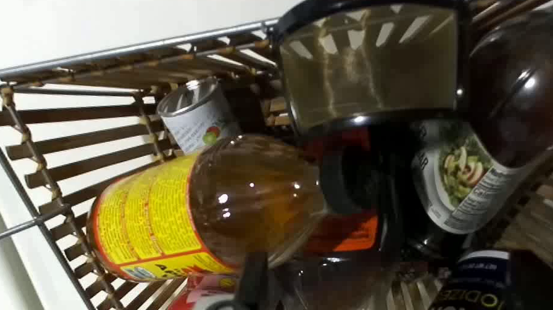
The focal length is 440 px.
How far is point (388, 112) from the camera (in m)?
0.173
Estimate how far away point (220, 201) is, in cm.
20.0
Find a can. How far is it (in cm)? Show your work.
Position in the image: (194, 110)
Edges: (168, 128), (227, 102)
Size in the image = √((227 - 168)² + (128 - 102)²) = 64 px
Physical size ≈ 3.9 cm
Distance = focal length × physical size / size in the image = 440 × 3.9 / 64 = 26.8 cm
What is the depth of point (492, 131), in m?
0.199
